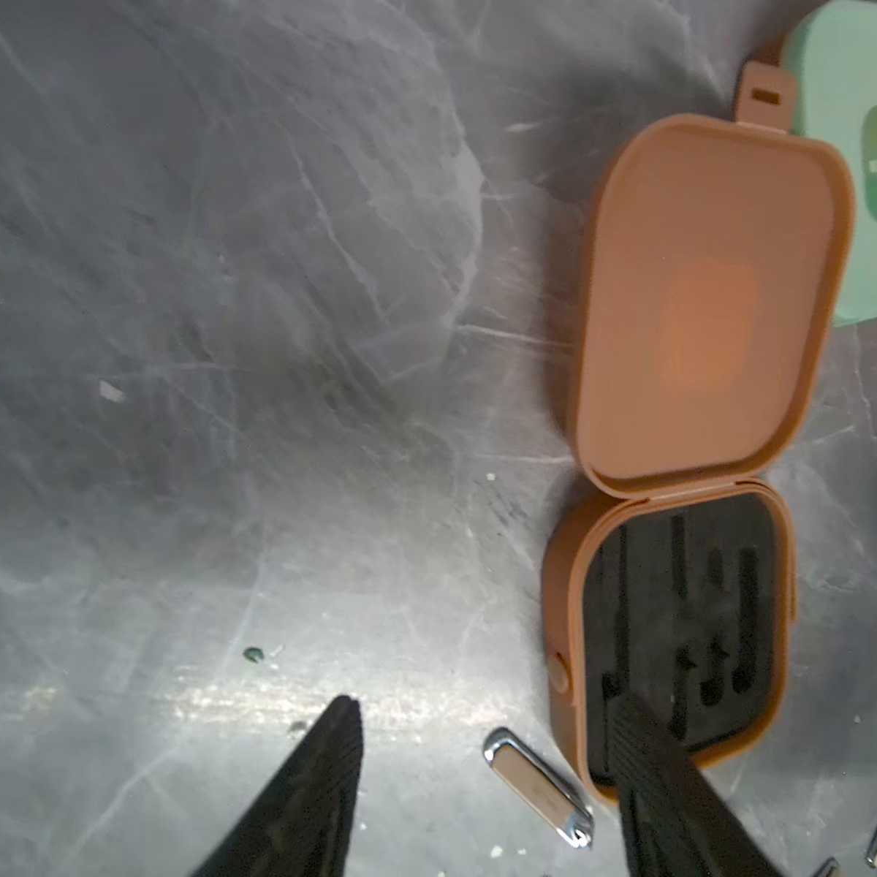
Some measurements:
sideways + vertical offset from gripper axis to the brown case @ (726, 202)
Right by 7.2 cm, up by 8.1 cm
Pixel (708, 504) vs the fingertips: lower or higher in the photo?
Higher
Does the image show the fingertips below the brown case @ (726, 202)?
Yes
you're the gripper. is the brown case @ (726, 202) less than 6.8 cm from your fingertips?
No
